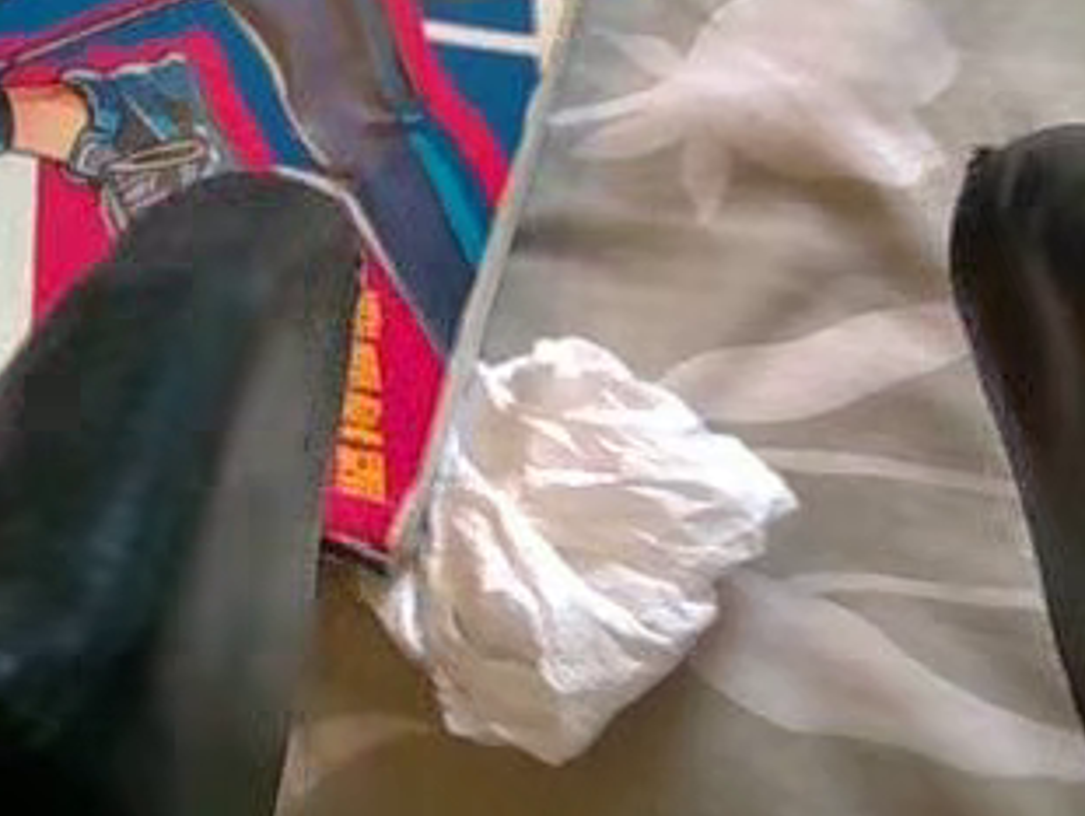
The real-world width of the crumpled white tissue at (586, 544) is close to 1.6in.
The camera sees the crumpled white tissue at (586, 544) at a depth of 7.3in.
